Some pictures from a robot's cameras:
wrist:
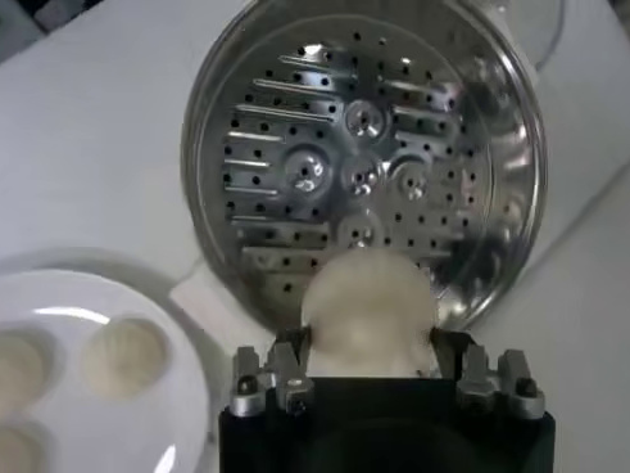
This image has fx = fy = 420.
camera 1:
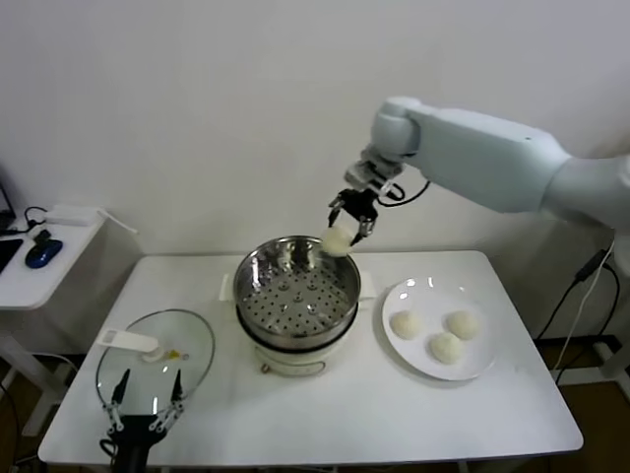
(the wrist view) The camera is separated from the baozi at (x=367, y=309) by 229 mm.
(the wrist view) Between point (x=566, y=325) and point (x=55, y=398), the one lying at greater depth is point (x=566, y=325).
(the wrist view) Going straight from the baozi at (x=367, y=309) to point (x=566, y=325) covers 465 mm.
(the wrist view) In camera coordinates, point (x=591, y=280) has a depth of 561 mm.
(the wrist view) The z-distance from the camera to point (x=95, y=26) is 461 mm.
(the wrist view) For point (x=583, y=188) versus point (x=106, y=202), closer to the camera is point (x=106, y=202).
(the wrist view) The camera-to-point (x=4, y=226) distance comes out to 450 mm.
